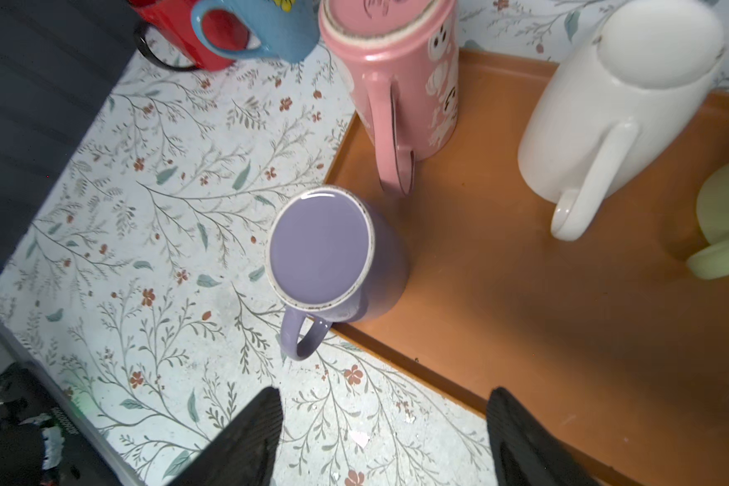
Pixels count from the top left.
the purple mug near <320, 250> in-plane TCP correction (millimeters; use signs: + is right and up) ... (-41, 9)
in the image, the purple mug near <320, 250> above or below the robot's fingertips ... above
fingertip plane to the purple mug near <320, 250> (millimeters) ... 88
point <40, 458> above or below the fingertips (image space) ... below
